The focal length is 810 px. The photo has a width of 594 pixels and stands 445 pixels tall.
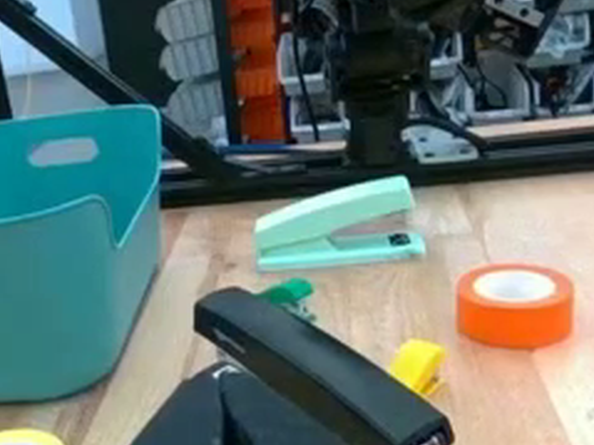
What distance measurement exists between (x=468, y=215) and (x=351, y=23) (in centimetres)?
18.4

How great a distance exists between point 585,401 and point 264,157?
0.46m

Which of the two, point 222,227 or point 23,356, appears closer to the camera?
point 23,356

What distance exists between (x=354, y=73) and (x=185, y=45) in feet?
7.44

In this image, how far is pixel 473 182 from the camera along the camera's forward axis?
0.75 metres

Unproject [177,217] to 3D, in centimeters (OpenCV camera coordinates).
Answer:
(-11.2, -0.5, 74.2)

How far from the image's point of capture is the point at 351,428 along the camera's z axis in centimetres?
35.6

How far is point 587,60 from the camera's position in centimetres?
235.0

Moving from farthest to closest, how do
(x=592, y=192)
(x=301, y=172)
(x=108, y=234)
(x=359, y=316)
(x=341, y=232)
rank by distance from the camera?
(x=301, y=172)
(x=592, y=192)
(x=341, y=232)
(x=359, y=316)
(x=108, y=234)

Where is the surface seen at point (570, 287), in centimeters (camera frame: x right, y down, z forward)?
(14.9, 3.7, 48.7)

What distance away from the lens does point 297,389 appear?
380 mm

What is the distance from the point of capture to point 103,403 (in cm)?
44.4

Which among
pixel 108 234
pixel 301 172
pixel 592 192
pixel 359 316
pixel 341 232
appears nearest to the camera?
pixel 108 234

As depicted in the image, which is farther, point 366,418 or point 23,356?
point 23,356

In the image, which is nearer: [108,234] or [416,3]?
[108,234]

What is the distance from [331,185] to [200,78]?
2.25m

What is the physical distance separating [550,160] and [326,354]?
1.415 feet

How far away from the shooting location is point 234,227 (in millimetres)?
705

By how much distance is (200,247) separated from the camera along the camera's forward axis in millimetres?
667

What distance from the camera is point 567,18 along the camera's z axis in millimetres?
2289

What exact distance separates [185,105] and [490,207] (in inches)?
95.34

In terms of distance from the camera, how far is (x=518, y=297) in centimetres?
48.8

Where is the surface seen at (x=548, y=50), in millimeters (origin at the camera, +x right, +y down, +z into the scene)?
(636, -446, 2308)
